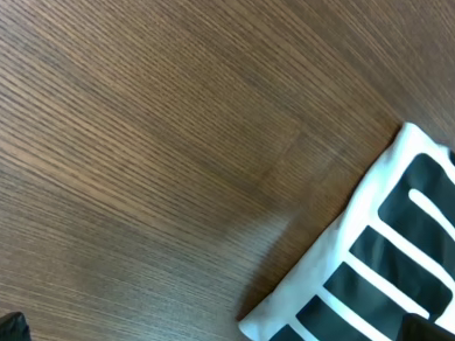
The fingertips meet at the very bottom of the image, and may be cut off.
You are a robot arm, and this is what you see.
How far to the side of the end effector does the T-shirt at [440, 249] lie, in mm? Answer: right: 146
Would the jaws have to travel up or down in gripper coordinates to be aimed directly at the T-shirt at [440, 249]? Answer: down
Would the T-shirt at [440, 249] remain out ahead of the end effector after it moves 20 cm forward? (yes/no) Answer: no
